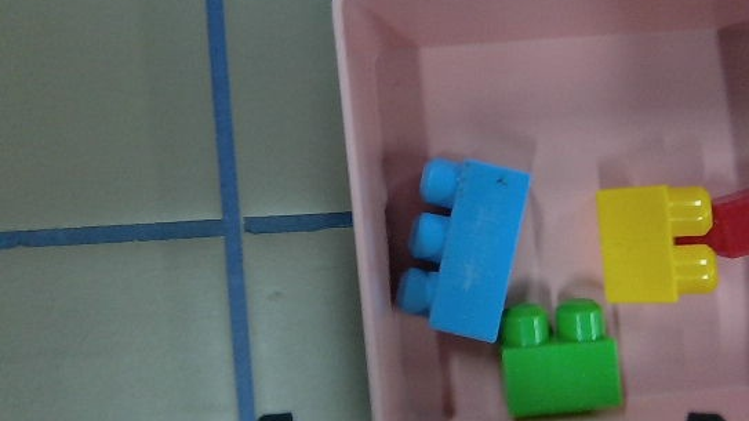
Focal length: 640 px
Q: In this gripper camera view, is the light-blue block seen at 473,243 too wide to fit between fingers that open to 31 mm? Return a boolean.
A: true
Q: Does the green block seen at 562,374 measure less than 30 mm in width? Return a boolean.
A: false
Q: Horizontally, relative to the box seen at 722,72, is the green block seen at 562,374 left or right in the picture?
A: left
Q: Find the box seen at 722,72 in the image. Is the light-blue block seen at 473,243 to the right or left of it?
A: left
